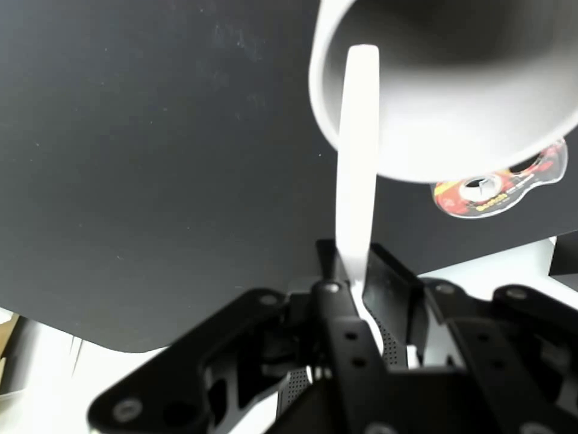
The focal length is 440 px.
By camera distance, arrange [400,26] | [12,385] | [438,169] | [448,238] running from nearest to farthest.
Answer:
1. [438,169]
2. [400,26]
3. [448,238]
4. [12,385]

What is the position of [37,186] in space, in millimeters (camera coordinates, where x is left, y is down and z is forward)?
(231, -28, 399)

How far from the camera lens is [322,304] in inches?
4.74

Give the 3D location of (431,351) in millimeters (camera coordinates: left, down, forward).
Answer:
(-34, 32, 108)

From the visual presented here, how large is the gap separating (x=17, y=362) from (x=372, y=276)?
91.07 inches

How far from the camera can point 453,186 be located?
33.5cm

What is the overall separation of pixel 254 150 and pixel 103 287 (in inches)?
12.95

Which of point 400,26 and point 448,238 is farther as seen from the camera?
point 448,238

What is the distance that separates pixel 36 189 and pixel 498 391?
0.425 meters

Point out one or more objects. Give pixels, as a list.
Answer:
- spoon [358, 150]

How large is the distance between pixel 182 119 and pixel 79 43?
0.264ft

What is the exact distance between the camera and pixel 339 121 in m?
0.151

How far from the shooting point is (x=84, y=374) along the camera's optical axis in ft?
5.630

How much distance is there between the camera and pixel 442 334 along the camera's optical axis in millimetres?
102

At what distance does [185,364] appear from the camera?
0.308 ft

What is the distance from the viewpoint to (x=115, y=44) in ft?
0.907

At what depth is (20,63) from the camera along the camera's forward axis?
293 mm

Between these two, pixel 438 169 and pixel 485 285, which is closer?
pixel 438 169
